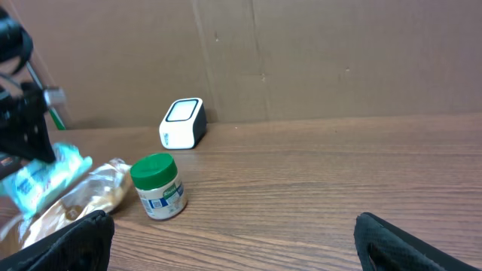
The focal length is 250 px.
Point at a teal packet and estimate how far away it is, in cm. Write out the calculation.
Location: (34, 185)
Edges: (34, 160), (59, 194)
Apparent size = sqrt((59 - 34)^2 + (194 - 160)^2) = 42 px
Actual size: about 6.3 cm
Depth = focal length * actual size / apparent size = 250 * 6.3 / 42 = 37.5 cm
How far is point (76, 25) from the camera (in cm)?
71.6
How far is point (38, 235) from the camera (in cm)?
32.1
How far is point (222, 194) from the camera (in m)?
0.41
